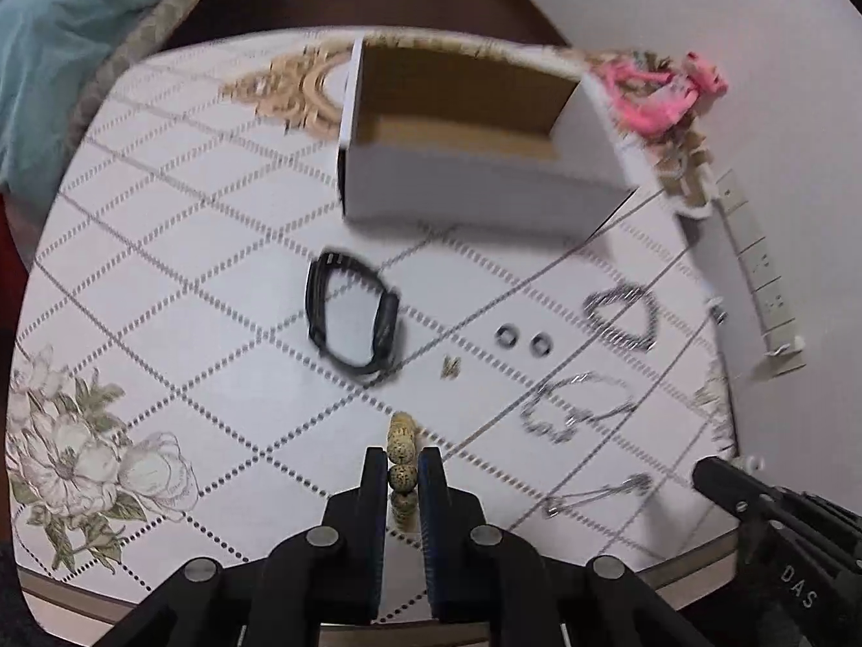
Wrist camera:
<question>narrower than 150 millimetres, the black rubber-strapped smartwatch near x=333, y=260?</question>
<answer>yes</answer>
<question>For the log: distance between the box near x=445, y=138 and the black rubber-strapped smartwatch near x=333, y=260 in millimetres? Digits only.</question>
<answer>155</answer>
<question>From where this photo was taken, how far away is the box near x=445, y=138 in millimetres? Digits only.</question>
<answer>305</answer>
